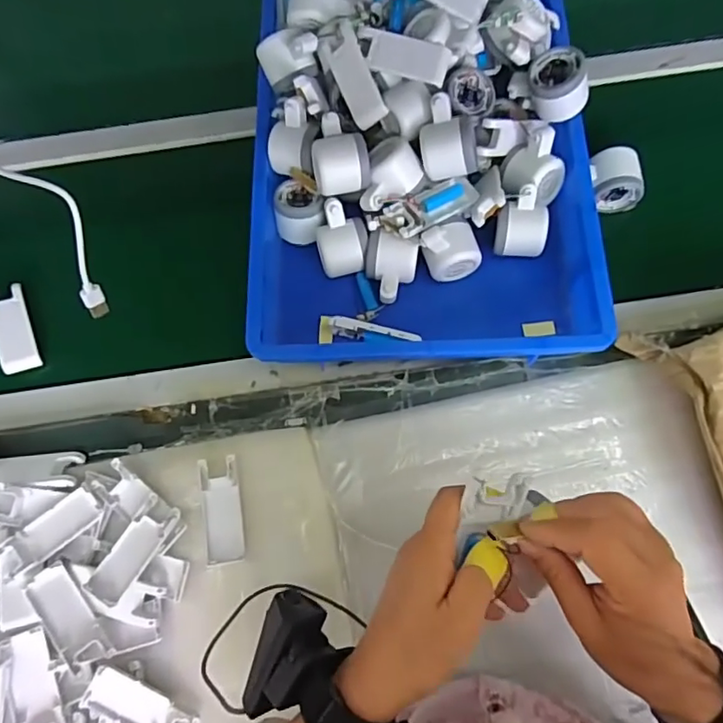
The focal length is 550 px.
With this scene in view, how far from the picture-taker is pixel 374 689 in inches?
11.63

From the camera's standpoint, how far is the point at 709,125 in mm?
842

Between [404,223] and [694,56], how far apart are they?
19.14 inches

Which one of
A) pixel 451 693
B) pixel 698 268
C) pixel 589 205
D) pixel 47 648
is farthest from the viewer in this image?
pixel 698 268

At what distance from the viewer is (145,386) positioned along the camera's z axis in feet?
2.003

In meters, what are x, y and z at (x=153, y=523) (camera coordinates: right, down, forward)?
(-0.208, 0.161, 0.545)

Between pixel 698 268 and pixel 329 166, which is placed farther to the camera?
pixel 698 268

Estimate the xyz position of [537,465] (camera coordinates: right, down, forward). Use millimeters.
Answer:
(182, 107, 564)

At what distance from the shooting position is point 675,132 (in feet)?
2.925

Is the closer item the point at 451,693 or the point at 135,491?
the point at 451,693

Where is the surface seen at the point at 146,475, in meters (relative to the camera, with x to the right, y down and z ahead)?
(-0.222, 0.118, 0.564)

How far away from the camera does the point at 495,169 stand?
0.622 m

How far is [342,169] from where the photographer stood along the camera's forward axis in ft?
1.871

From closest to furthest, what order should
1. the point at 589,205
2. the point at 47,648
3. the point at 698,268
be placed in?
the point at 47,648 → the point at 589,205 → the point at 698,268

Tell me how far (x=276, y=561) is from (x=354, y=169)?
0.404 meters

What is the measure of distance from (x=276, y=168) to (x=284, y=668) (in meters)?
0.498

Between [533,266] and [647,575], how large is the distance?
1.271ft

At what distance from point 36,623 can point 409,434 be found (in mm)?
395

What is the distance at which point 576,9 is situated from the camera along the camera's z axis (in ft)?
3.491

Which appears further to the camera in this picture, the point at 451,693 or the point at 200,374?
the point at 200,374

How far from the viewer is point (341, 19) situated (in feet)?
1.932

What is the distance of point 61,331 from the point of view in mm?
675

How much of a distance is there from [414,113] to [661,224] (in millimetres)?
604
